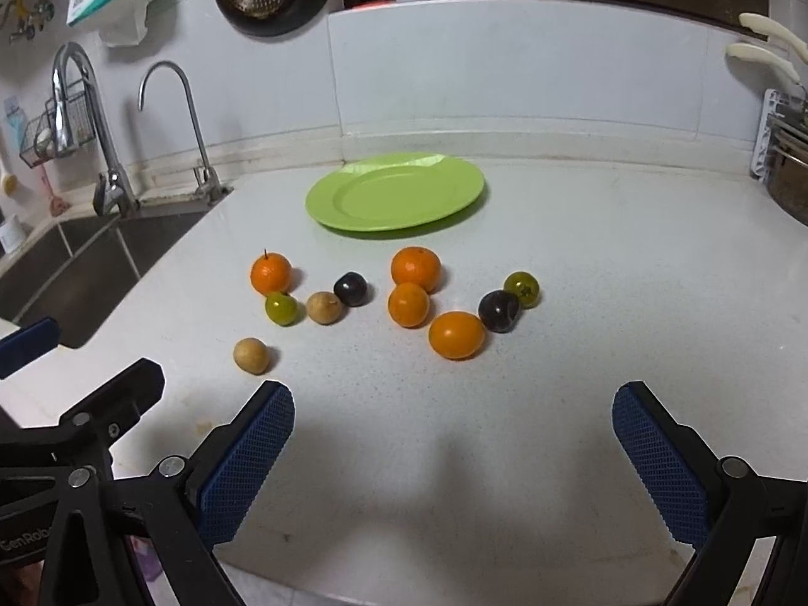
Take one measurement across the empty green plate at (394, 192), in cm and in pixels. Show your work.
Actual span: about 21.5 cm
Opposite edges: (306, 211), (483, 175)
Apparent span = sqrt((483 - 306)^2 + (211 - 175)^2) = 181 px
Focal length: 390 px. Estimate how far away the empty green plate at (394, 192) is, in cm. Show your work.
Distance from the camera = focal length * actual span / apparent span = 390 * 21.5 / 181 = 46.3 cm
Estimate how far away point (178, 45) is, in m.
0.484
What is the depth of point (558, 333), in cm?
27.6
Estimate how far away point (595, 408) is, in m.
0.221
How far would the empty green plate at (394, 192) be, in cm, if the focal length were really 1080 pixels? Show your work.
Distance from the camera = focal length * actual span / apparent span = 1080 * 21.5 / 181 = 128.3 cm
